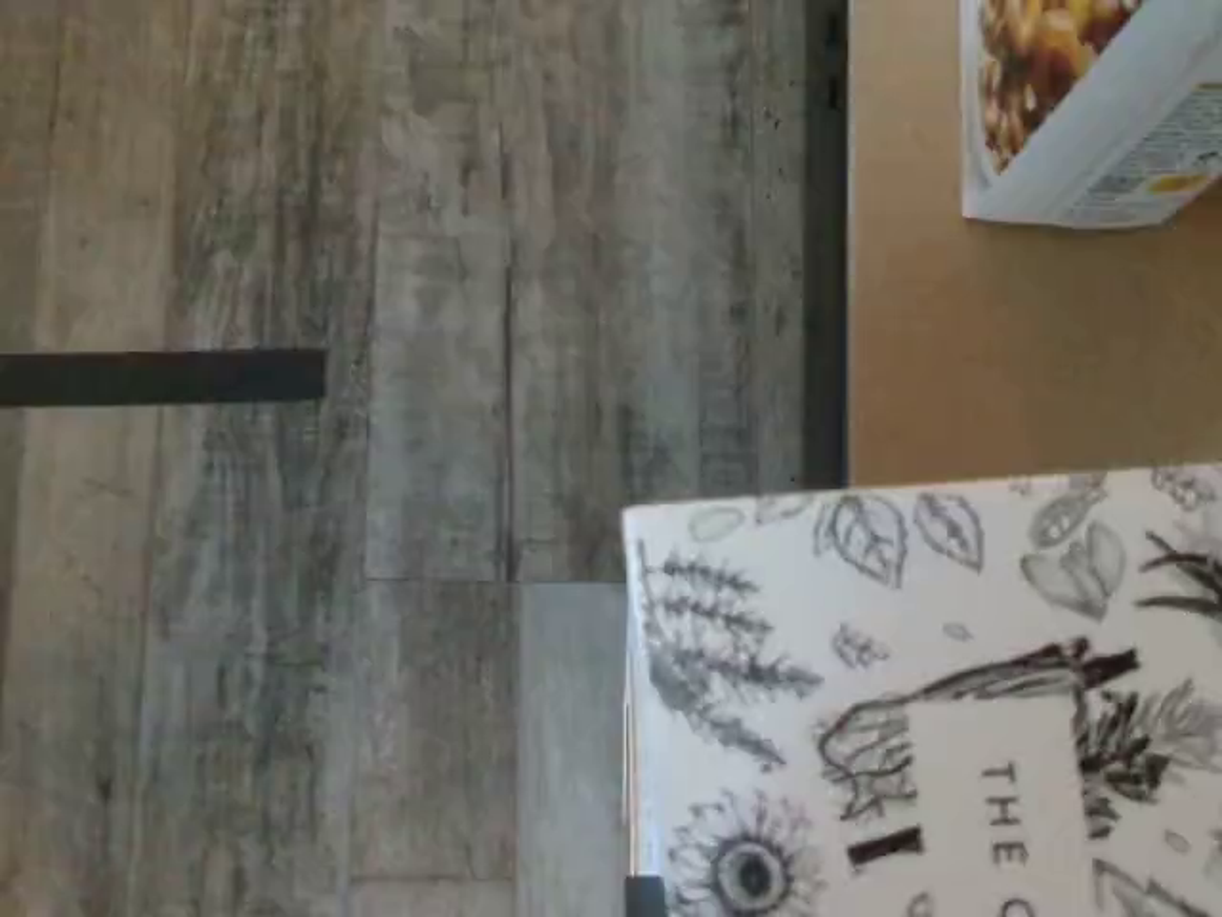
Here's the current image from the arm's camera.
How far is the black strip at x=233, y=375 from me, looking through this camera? 16 in.
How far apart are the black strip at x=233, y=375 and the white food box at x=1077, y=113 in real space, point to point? 11 in.
